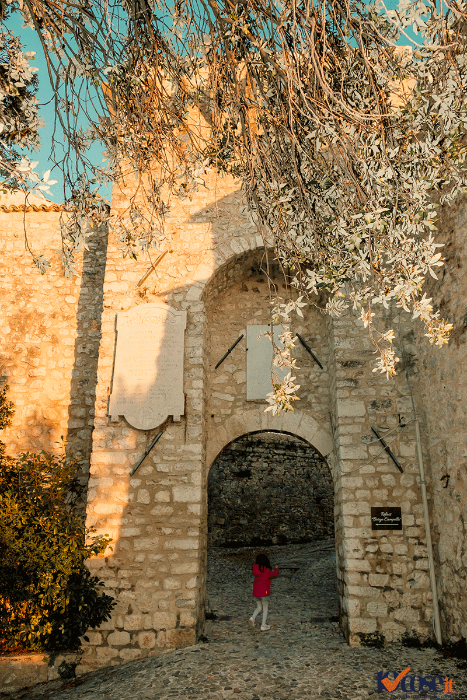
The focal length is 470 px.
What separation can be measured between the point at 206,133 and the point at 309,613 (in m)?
6.64

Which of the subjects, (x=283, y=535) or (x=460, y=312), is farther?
(x=283, y=535)

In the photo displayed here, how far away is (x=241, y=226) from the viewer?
611cm

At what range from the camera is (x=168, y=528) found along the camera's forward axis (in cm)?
507

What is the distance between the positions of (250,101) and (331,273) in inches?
46.7

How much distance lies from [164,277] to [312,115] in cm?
365

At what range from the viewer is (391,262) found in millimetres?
2920

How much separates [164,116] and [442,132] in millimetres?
2173

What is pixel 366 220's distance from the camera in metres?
2.56

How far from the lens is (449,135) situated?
2.76 metres

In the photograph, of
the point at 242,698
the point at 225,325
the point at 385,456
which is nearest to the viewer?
the point at 242,698

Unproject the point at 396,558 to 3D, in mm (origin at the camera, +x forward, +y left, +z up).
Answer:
(4906, -1719, -2198)

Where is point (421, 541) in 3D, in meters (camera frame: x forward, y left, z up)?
(4.92, -1.98, -2.02)

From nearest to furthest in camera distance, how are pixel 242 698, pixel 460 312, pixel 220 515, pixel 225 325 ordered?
1. pixel 242 698
2. pixel 460 312
3. pixel 225 325
4. pixel 220 515

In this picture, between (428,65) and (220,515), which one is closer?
(428,65)

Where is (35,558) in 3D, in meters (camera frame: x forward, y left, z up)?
(4.55, 1.93, -2.04)

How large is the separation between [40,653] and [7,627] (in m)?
0.45

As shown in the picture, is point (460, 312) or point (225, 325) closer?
point (460, 312)

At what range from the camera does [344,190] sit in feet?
9.64

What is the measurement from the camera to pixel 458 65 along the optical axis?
2.77m

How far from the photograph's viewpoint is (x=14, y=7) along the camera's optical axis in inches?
108

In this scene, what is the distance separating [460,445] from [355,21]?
3.58m

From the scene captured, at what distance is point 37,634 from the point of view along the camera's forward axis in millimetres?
4371
